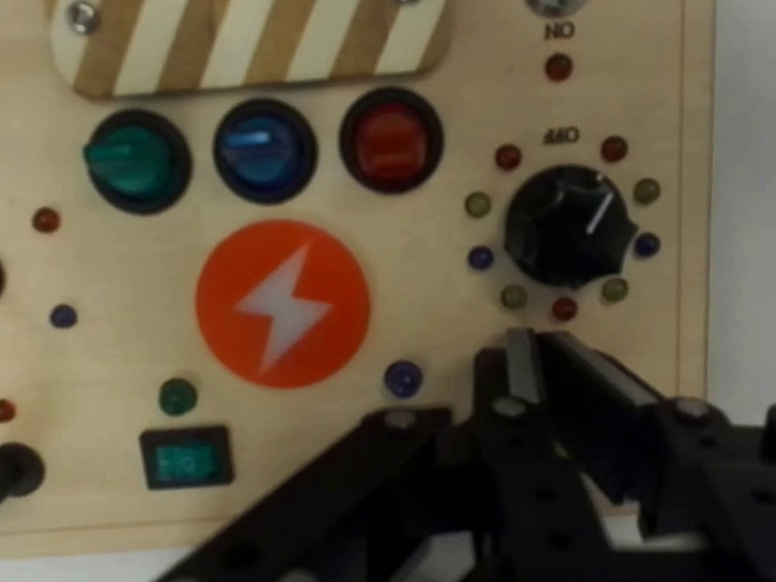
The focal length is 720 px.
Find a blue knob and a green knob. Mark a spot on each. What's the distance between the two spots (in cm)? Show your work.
Blue knob: pixel (263, 150), depth ≈ 15.4 cm
Green knob: pixel (137, 161), depth ≈ 15.4 cm
Gap across the image ≈ 2.7 cm
Depth gap = 15.4 − 15.4 = 0.0 cm
Straight-line distance = √(gap across the image² + depth gap²) = √(2.7² + 0.0²) = 2.7 cm
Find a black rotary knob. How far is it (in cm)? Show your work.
Pixel: (566, 230)
Opposite edges: (511, 204), (627, 250)
Size in pixels = √((627 − 511)² + (250 − 204)²) = 125 px
Physical size ≈ 2.6 cm
Depth = focal length × physical size ÷ size in pixels = 720 × 2.6 ÷ 125 = 15.0 cm
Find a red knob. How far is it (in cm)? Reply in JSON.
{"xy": [391, 143], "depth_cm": 15.4}
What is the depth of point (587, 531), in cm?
9.0
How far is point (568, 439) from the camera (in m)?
0.158
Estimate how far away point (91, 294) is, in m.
0.169
